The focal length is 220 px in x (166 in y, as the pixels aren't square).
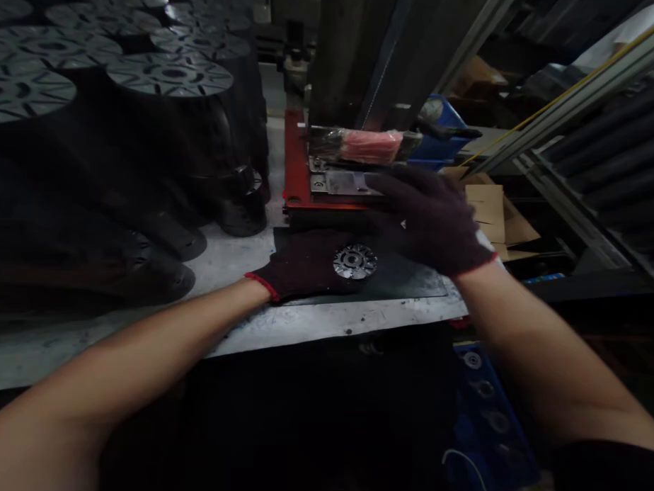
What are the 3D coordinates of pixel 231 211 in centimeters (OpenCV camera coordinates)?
(-12.1, -5.7, 28.3)

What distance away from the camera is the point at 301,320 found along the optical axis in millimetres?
301

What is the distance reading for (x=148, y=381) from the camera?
0.212 m

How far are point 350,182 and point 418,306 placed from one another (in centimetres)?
26.2

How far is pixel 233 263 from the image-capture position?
1.089 ft

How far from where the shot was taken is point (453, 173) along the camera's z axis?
72.7 centimetres

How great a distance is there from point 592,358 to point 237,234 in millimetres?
450

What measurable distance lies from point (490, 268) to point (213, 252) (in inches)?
14.04

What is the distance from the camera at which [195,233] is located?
1.012ft

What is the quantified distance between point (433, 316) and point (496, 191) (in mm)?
581

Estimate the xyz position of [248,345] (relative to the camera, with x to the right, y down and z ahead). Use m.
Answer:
(-0.098, 0.166, 0.276)

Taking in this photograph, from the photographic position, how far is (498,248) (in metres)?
0.570

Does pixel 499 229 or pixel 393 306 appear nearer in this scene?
pixel 393 306

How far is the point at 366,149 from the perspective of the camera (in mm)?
253

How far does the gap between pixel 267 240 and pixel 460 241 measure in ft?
0.888

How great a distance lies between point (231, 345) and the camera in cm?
27.4

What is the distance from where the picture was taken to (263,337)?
0.926 feet

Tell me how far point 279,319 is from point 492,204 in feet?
2.288

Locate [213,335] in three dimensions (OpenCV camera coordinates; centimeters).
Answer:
(-12.5, 13.1, 24.4)

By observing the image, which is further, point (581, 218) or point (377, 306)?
point (581, 218)
